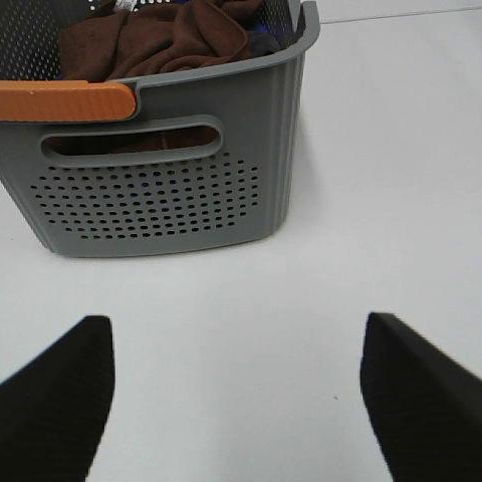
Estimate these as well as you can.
Turning the camera which way, left or right, would fail to move the towel @ (158, 39) toward the centre of the frame? -> right
Relative to the orange handle @ (27, 99), is steering to the right a move toward or away from it? -> away from
